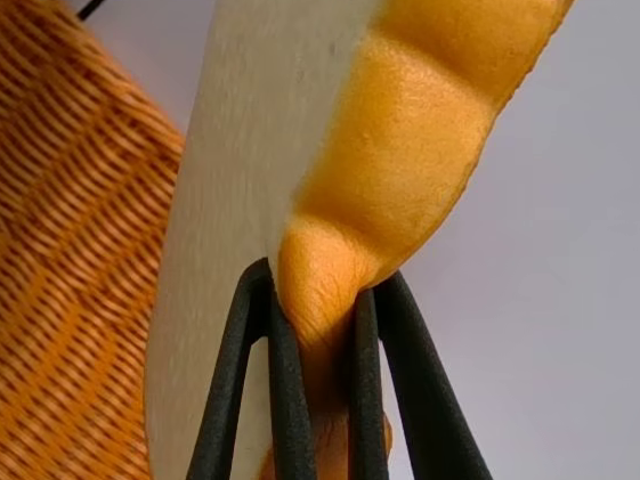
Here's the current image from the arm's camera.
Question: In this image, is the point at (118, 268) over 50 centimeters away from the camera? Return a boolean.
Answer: false

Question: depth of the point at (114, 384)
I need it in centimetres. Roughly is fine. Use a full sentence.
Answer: By my estimate, the point at (114, 384) is 32 centimeters from the camera.

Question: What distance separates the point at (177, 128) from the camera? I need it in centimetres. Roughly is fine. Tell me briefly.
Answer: The point at (177, 128) is at a depth of 30 centimeters.

